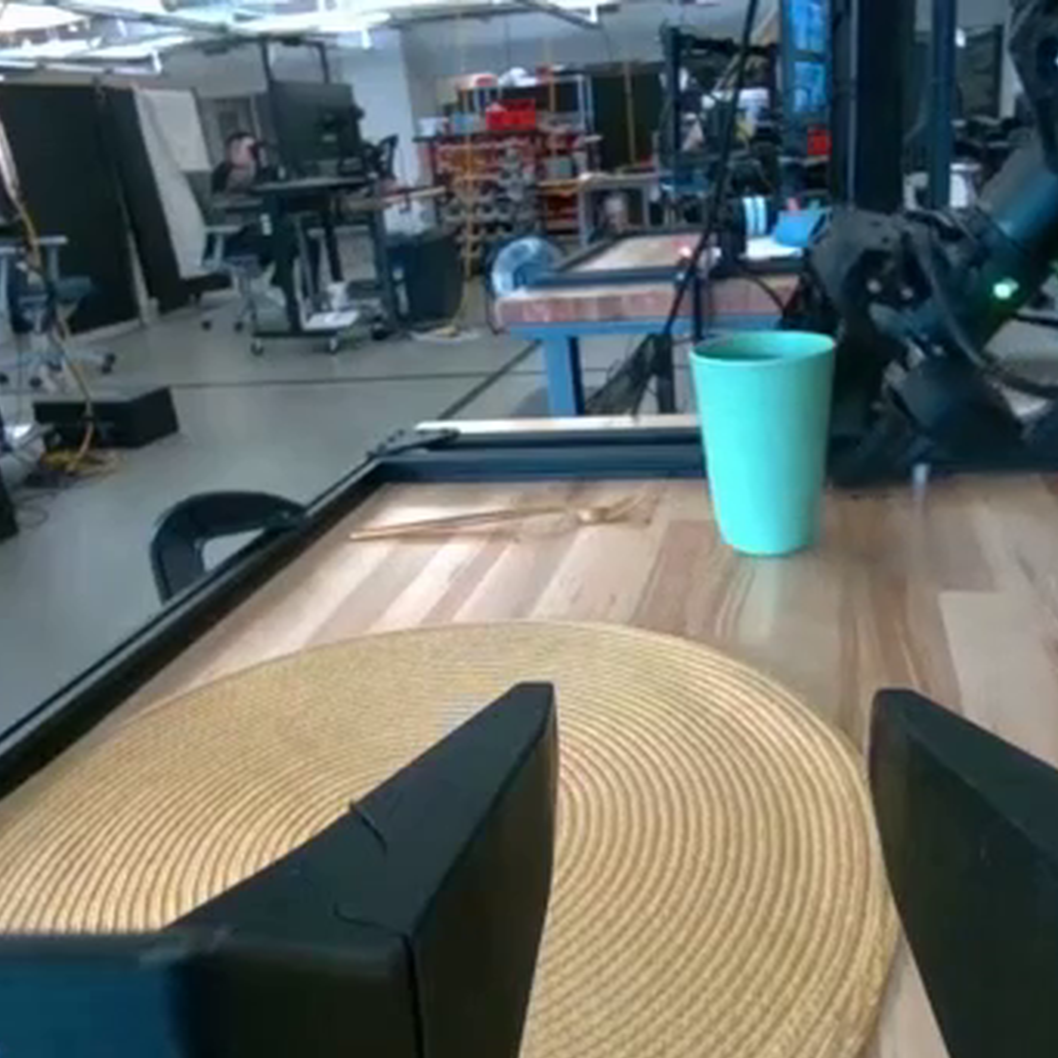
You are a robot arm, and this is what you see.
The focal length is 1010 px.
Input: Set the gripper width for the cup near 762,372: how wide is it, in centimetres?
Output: 7.1
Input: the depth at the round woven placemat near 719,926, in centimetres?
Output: 32.5
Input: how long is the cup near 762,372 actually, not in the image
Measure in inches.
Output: 5.5
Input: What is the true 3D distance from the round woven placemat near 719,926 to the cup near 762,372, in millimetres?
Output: 327
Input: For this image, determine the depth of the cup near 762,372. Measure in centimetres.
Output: 55.9
